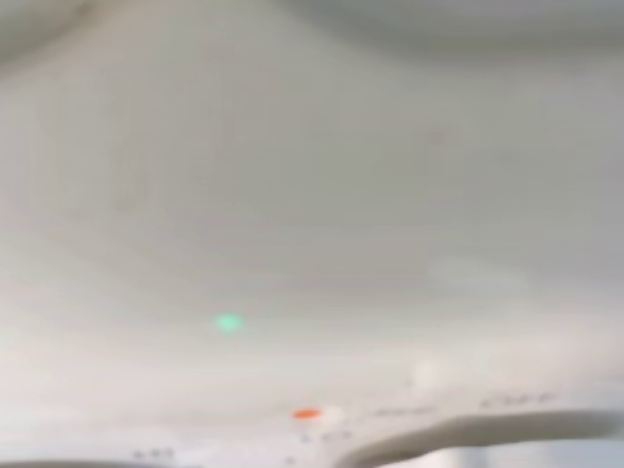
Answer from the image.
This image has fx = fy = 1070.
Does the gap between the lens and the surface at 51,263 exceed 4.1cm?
Yes.

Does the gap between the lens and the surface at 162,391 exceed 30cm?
No.

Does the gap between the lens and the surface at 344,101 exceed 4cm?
Yes.

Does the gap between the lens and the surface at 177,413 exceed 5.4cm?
Yes.

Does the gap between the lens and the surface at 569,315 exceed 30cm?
No.

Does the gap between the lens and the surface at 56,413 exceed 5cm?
Yes.

